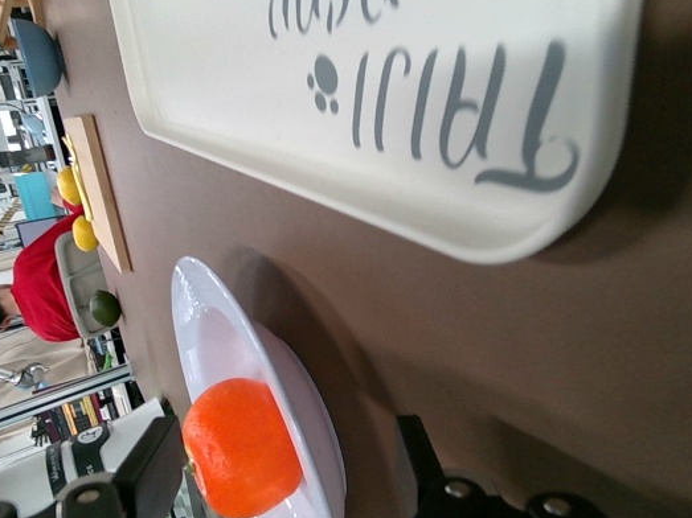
How far does the camera sit from the orange at (240, 448) (centimeters)? Tell me briefly.
24.8cm.
How far does the camera sit from the spot at (487, 282) (centimeters)? Tell me briefly.
13.8cm.
How far does the camera sit from the spot at (68, 188) (centimeters)? Tell me briefly.
105.5cm.
How far does the camera sit from the spot at (294, 366) (centimeters)? Tell me briefly.
24.8cm.
How far does the camera sit from the spot at (537, 97) (centimeters)? Tell me briefly.
10.6cm.
How far does the camera sit from the spot at (535, 346) (centimeters)? Tell me briefly.
13.0cm.
Find which of the spot at (420, 190) and the spot at (592, 46) lies farther from the camera. Answer in a sentence.
The spot at (420, 190) sits farther back.
